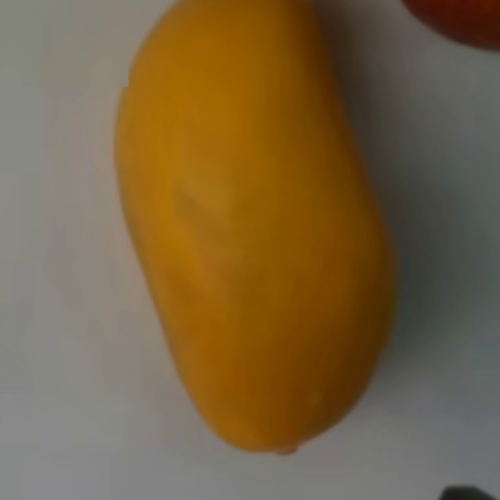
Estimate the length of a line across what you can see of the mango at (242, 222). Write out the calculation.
Real size ≈ 5.2 cm
Edges: (137, 258), (366, 182)
Apparent size = √((366 − 137)² + (258 − 182)²) = 241 px
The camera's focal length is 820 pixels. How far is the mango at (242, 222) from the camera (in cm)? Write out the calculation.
Distance = focal length × real size / apparent size = 820 × 5.2 / 241 = 17.7 cm
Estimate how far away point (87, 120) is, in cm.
21.2
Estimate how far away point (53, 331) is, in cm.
22.2
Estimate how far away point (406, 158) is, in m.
0.22
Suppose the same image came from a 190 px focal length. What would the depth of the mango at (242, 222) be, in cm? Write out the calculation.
Distance = focal length × real size / apparent size = 190 × 5.2 / 241 = 4.1 cm
